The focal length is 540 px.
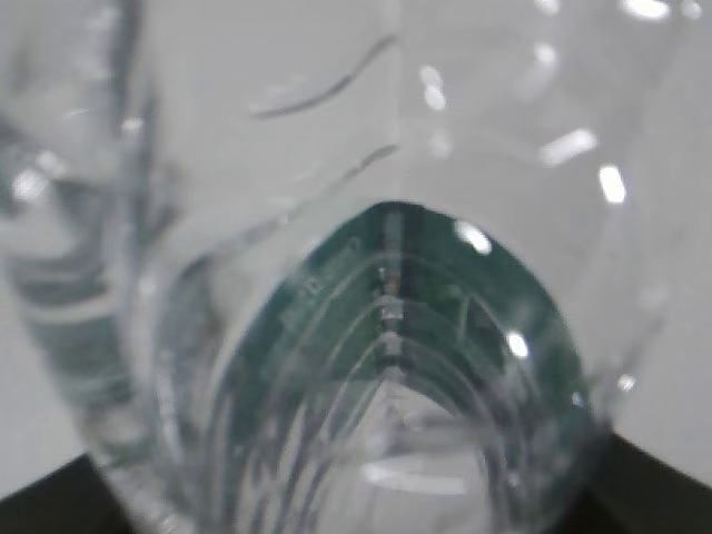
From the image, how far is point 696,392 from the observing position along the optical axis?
256mm

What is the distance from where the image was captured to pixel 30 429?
29.1 cm

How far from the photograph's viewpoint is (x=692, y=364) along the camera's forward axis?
26.0 cm

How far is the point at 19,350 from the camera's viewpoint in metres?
0.280

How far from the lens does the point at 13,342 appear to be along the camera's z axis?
0.907 ft
